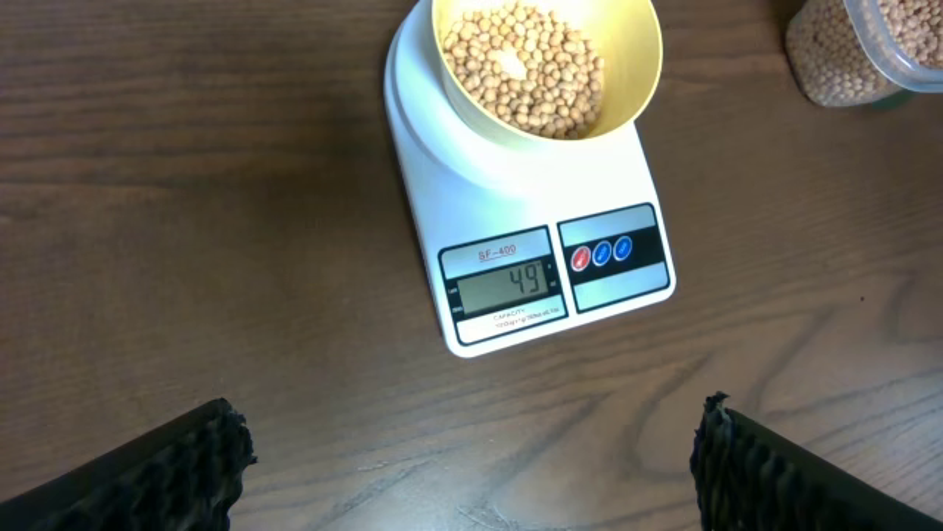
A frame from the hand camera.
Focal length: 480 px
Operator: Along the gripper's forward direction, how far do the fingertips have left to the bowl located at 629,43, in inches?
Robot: 8.5 in
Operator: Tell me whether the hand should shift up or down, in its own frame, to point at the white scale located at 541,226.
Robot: Down
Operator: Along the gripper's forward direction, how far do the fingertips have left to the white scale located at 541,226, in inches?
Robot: 7.5 in
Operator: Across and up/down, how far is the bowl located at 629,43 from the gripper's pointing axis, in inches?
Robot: 3.3 in right / 2.6 in up
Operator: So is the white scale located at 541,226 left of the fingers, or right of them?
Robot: Right
